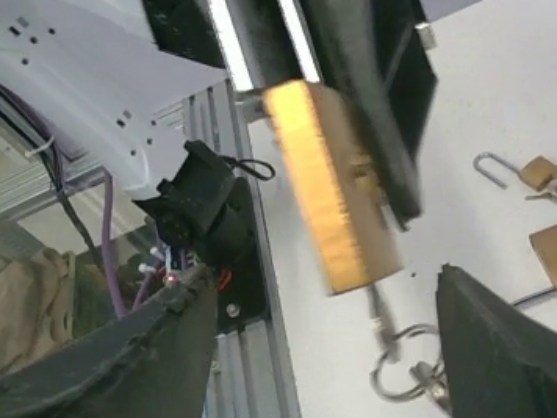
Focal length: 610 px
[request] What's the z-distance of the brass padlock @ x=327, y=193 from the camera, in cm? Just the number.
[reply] 12.5
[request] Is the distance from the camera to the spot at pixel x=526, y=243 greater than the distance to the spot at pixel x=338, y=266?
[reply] Yes
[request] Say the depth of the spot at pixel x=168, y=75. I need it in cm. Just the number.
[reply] 87.6
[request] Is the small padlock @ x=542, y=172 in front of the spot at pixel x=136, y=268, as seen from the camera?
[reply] Yes
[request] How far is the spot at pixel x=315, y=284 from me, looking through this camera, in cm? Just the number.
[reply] 60.6
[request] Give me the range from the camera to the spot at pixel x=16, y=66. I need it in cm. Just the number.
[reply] 47.7
